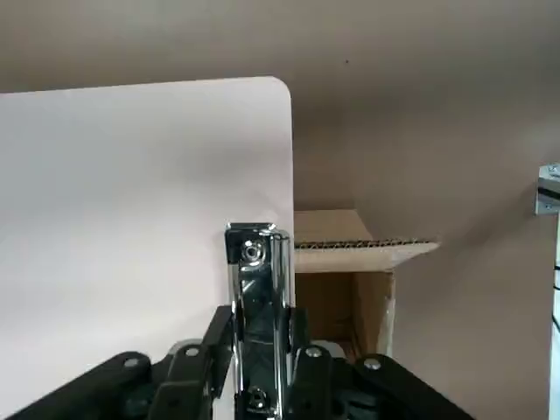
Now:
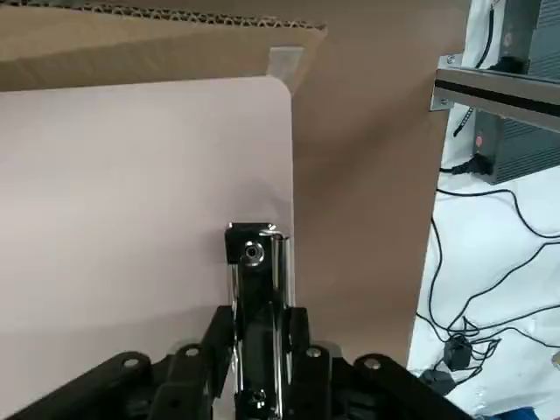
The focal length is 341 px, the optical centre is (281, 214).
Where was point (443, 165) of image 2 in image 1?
[557, 263]
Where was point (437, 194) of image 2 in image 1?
[555, 292]
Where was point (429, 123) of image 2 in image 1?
[535, 225]
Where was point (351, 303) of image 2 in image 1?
[465, 402]
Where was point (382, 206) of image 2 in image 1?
[492, 304]
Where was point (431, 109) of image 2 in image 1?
[537, 213]
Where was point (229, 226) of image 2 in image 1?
moved
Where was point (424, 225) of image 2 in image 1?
[545, 327]
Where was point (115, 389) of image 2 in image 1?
on the gripper
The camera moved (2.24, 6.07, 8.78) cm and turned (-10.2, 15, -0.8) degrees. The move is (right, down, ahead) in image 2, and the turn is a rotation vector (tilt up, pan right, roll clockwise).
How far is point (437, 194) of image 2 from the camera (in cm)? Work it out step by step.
Same point in image 1: (555, 292)
Lens distortion: small
Without the rotation = (555, 292) rotated by (10.2, -15, 0.8) degrees = (427, 226)
Parallax in y = 226 − 194 = 32 px
Pixels from centre = 226 − 214 = 12 px
Depth = (focal length × move down − pixels from centre × move ahead) ÷ parallax = (341 × 6.07 − 12 × 8.78) ÷ 32 = (2069.87 − 105.36) ÷ 32 = 1964.51 ÷ 32 = 61.4 cm
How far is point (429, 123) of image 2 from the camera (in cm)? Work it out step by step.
Same point in image 1: (535, 225)
Lens distortion: small
Without the rotation = (535, 225) rotated by (10.2, -15, 0.8) degrees = (418, 169)
Parallax in y = 169 − 123 = 46 px
Pixels from centre = 169 − 214 = -45 px
Depth = (focal length × move down − pixels from centre × move ahead) ÷ parallax = (341 × 6.07 − (-45) × 8.78) ÷ 46 = (2069.87 − (-395.1)) ÷ 46 = 2464.97 ÷ 46 = 53.6 cm
